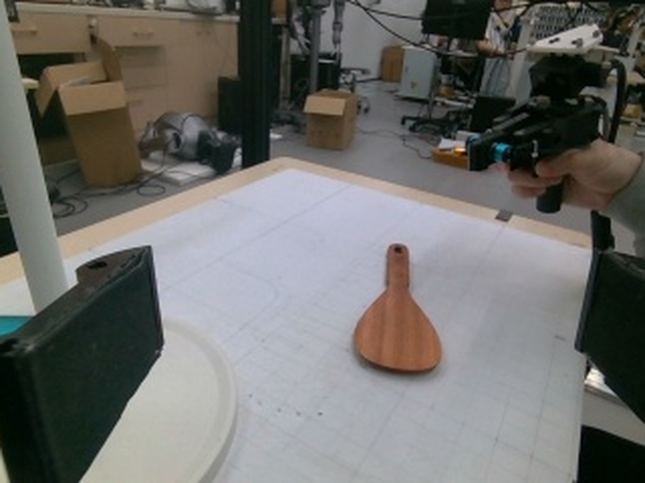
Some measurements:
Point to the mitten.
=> not visible
At which pixel can you see a spatula, and how far away, in cm?
=> (396,333), 38.9 cm
